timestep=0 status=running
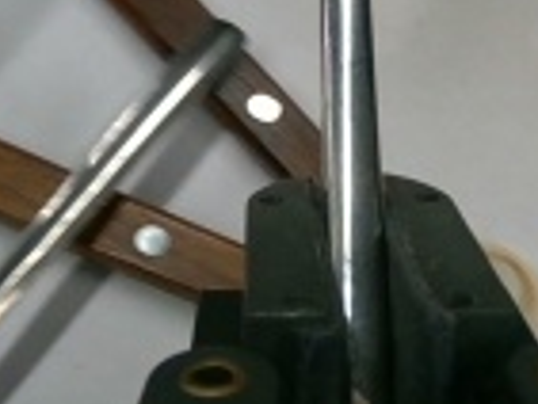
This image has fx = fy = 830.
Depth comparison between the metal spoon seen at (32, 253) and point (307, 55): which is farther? point (307, 55)
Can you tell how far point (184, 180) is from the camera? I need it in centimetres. roughly 18.0 centimeters
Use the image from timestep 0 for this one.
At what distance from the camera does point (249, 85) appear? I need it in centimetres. roughly 17.8 centimeters
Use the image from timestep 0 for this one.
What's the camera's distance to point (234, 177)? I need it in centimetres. roughly 18.0 centimeters
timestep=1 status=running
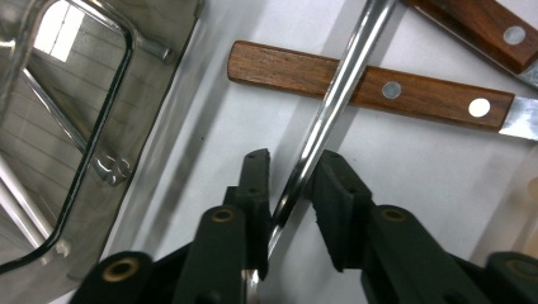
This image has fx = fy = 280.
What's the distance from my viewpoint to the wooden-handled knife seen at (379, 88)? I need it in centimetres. roughly 9.5 centimeters
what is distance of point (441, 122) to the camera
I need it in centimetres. roughly 9.5 centimeters
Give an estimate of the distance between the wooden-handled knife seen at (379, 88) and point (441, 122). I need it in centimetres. roughly 2.5 centimeters
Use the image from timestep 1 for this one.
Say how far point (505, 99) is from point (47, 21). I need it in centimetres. roughly 19.4 centimeters
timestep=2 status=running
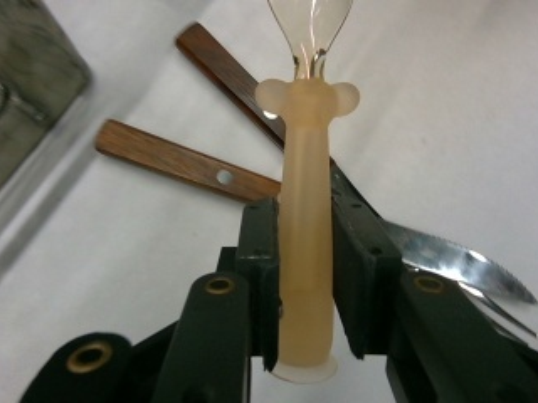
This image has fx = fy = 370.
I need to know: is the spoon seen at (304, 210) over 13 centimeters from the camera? no
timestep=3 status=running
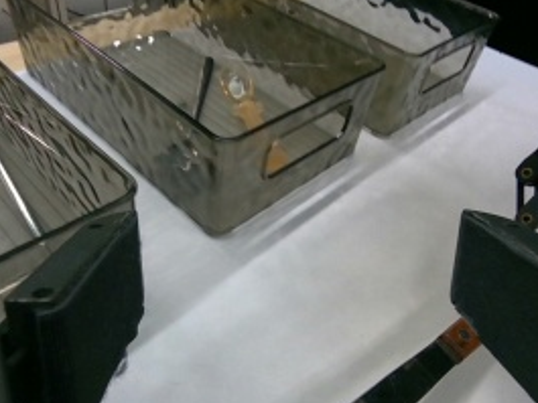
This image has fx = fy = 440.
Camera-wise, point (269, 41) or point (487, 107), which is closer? point (269, 41)
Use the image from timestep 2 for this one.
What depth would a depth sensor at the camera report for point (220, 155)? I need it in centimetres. roughly 17.1 centimeters
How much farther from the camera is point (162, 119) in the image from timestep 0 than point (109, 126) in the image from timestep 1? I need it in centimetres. 7.6 centimeters
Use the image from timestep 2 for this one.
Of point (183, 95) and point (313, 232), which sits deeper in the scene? point (183, 95)
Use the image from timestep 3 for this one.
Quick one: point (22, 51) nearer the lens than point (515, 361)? no
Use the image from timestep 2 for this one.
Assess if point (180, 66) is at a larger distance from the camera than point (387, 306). yes
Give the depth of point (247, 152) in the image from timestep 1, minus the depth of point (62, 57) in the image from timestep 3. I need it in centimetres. -19.5 centimeters
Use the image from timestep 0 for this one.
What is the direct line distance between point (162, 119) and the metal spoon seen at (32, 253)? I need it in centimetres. roughly 3.8 centimeters
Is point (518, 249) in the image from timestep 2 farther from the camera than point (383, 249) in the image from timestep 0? yes
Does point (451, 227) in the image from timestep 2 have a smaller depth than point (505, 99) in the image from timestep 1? no
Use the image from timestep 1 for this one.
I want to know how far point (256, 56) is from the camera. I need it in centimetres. roughly 10.4 centimeters
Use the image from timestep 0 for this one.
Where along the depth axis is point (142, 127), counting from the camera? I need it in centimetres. roughly 17.3 centimeters
